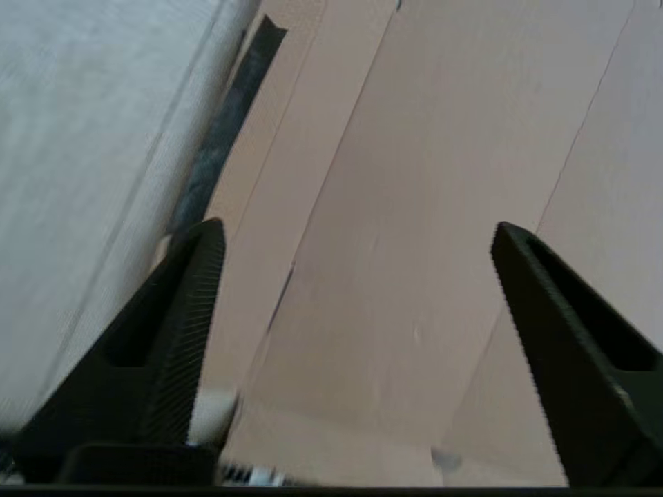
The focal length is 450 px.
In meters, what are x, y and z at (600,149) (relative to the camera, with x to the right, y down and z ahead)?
(0.176, -0.065, 0.294)

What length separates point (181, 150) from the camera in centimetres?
23.8

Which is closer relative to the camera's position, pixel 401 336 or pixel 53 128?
pixel 53 128

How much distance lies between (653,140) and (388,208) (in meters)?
0.185

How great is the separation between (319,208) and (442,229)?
82mm

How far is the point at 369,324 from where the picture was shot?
0.954ft

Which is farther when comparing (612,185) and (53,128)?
(612,185)

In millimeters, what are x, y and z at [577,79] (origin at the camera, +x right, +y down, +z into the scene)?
(156, -108, 285)

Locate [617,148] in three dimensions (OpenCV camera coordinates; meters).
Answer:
(0.188, -0.066, 0.295)

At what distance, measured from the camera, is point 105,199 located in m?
0.225

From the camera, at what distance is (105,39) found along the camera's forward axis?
208 mm

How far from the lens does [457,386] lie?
1.007 ft

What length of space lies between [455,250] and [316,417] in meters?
0.142

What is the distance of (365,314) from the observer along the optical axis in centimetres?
28.9

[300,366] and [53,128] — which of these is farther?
[300,366]

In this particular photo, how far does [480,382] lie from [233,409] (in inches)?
6.60

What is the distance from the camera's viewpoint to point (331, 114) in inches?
10.33

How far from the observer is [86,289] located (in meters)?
0.231

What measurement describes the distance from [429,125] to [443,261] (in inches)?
3.42

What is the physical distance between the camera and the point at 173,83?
228 mm

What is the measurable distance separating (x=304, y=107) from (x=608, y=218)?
21.6 cm
